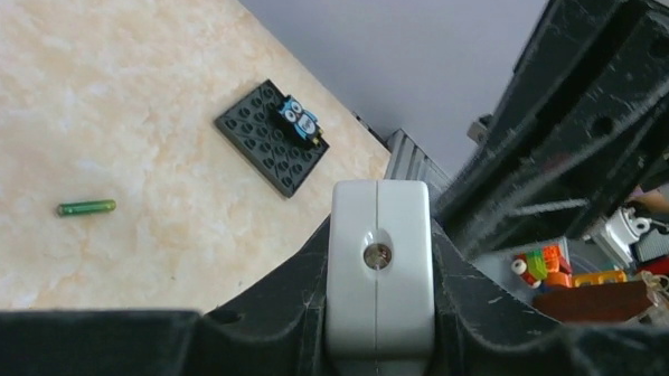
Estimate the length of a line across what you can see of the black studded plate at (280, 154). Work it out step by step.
Real size ≈ 12.5 cm
Edges: (240, 100), (309, 172)
Apparent size = sqrt((309 - 240)^2 + (172 - 100)^2) = 100 px
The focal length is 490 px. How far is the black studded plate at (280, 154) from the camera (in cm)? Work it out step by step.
Depth = focal length * real size / apparent size = 490 * 12.5 / 100 = 61.2 cm
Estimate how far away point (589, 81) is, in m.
0.18
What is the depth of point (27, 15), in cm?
45.9
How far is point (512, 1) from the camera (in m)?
0.71
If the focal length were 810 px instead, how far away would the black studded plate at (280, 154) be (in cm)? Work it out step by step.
Depth = focal length * real size / apparent size = 810 * 12.5 / 100 = 101.2 cm
